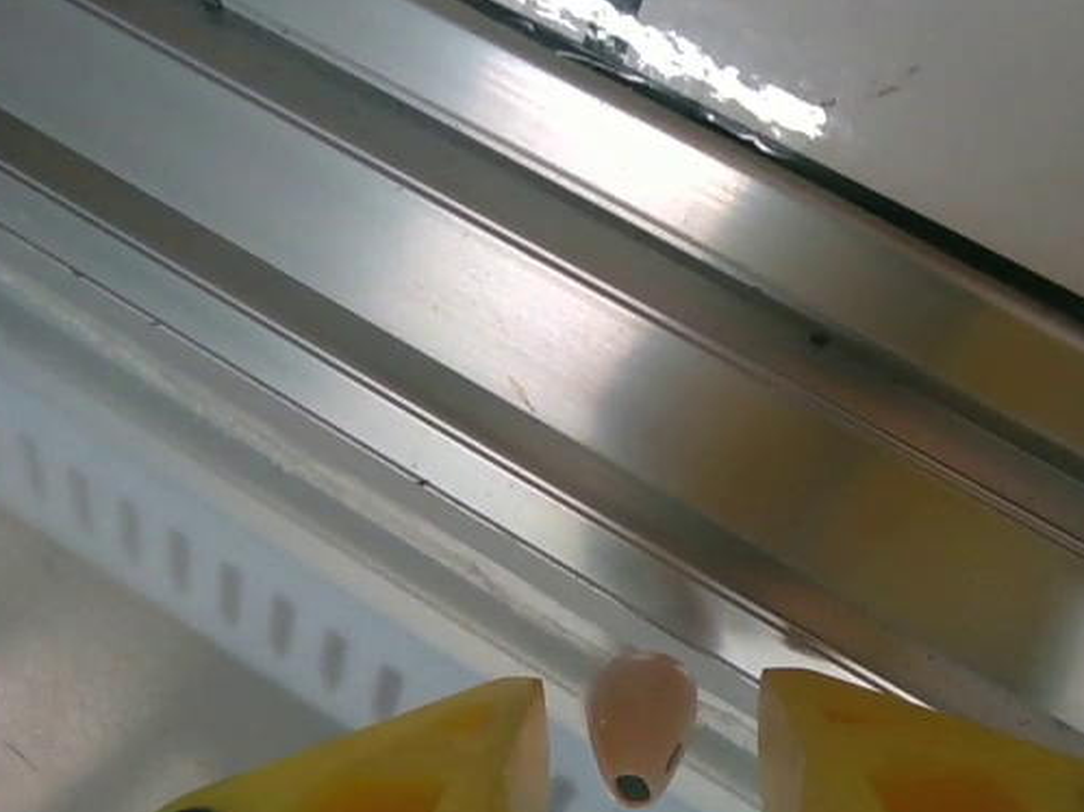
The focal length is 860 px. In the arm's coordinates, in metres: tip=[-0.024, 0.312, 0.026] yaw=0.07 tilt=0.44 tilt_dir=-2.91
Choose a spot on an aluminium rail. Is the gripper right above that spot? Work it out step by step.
Aluminium rail: pixel (850, 437)
Where the gripper would land: (650, 718)
Gap right in the picture ≈ 0.014 m
Gap up in the picture ≈ 0.030 m
Picture right, in the arm's axes = (cos(yaw), sin(yaw)) = (cos(0.07), sin(0.07)) = (0.998, 0.070)
Picture up, in the arm's axes = (-sin(yaw), cos(yaw)) = (-0.070, 0.998)
Move = gap right * picture right + gap up * picture up = 0.014 * (0.998, 0.070) + 0.030 * (-0.070, 0.998) = (0.012, 0.031) m
Goal = tip + move = (-0.024, 0.312) + (0.012, 0.031) = (-0.012, 0.343) m
Length of the move = sqrt(0.012^2 + 0.031^2) = 0.033 m
Lined up (within 0.02 m)? 0.033 >= 0.02, so no
